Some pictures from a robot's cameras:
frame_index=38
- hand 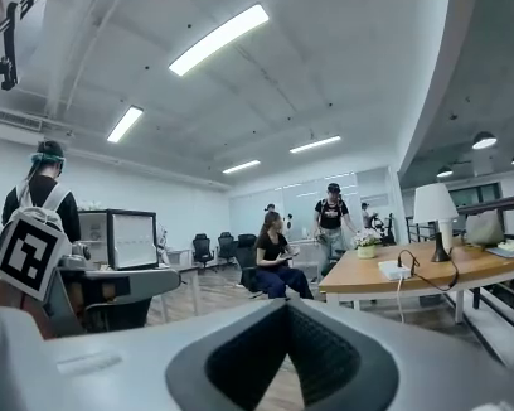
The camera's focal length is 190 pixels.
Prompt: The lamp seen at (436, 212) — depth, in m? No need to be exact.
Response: 0.6 m from the camera.

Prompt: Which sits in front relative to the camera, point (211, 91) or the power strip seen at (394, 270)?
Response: Pretty sure it's the power strip seen at (394, 270).

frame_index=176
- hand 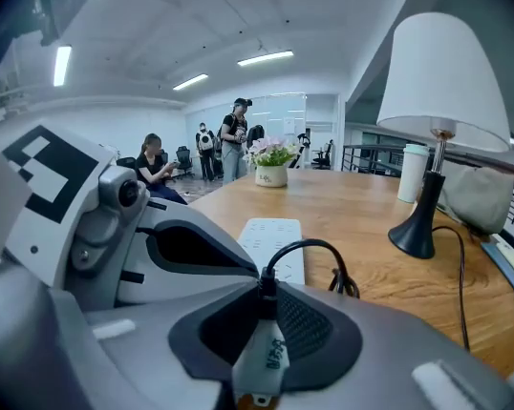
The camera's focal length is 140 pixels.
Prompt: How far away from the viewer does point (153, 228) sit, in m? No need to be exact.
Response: It's roughly 0.1 m from the lens.

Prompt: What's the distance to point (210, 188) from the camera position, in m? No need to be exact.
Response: Depth: 3.4 m.

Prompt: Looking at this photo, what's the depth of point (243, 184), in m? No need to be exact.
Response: The camera is 0.6 m from point (243, 184).

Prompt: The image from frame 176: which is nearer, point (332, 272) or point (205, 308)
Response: Point (205, 308) sits closer.

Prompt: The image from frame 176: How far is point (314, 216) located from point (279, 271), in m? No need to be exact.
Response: About 0.2 m, straight-line.

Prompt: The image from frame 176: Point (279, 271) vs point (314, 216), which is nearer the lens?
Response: That would be point (279, 271).

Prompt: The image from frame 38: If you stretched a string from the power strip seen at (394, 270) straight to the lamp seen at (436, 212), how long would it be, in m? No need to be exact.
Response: Looks like 0.3 m.

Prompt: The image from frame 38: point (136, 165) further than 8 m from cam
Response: No

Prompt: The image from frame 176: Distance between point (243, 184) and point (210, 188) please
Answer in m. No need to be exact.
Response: Around 3.0 m, point to point.

